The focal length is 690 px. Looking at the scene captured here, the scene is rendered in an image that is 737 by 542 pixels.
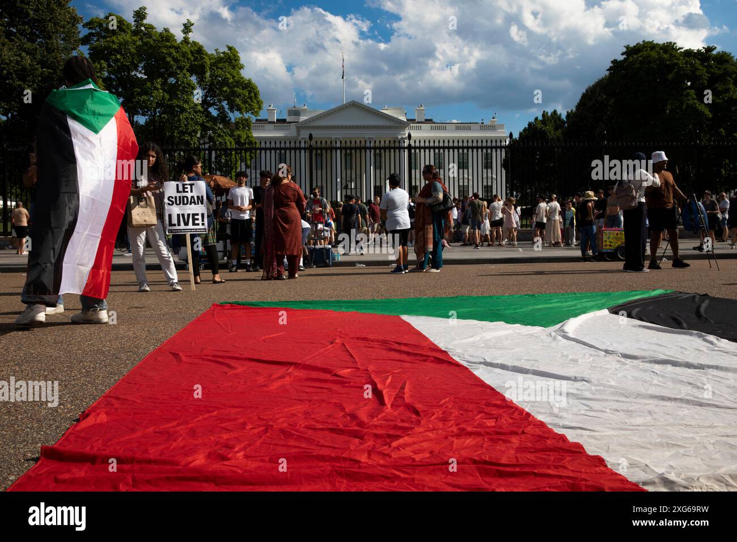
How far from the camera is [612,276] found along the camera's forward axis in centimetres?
1099

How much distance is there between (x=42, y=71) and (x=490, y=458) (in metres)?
31.4

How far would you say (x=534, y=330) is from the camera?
5.46m

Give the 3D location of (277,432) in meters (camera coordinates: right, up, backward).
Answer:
(-0.37, -0.66, -2.84)

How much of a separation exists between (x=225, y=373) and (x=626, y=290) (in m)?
6.13

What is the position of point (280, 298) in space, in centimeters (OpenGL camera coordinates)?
(-105, -33, -826)

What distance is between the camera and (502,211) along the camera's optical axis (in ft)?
80.5

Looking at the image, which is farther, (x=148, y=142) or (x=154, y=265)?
(x=154, y=265)

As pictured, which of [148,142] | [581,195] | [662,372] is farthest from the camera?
[581,195]

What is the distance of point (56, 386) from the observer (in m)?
3.79

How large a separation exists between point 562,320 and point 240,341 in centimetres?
273

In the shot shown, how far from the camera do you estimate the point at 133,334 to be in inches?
218

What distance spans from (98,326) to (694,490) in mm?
5065

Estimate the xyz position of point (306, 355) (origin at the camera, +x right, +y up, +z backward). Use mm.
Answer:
(-399, -546, -4500)

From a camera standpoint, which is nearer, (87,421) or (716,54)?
(87,421)

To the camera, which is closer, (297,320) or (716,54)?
(297,320)

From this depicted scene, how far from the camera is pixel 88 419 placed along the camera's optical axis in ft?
9.93

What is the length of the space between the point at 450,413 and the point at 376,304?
164 inches

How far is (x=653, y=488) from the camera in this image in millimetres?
2250

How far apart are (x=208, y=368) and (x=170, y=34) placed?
38909 mm

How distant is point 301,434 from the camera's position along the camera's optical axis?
9.22 feet

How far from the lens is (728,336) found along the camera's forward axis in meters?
4.95
